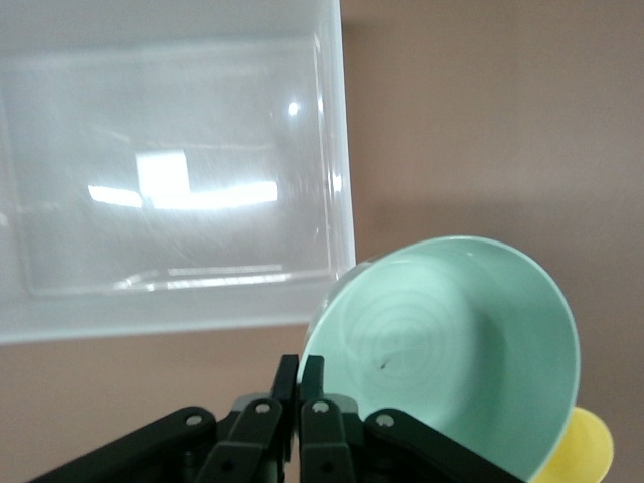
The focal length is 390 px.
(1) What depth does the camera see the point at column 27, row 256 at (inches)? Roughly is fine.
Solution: 14 in
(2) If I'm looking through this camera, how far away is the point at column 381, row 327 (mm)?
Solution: 189 mm
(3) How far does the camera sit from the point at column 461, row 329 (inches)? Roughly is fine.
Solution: 7 in
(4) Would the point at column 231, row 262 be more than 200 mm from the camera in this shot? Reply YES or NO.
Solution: YES
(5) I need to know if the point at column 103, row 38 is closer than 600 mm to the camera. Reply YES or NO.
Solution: YES
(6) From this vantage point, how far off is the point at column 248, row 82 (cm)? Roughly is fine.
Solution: 35 cm
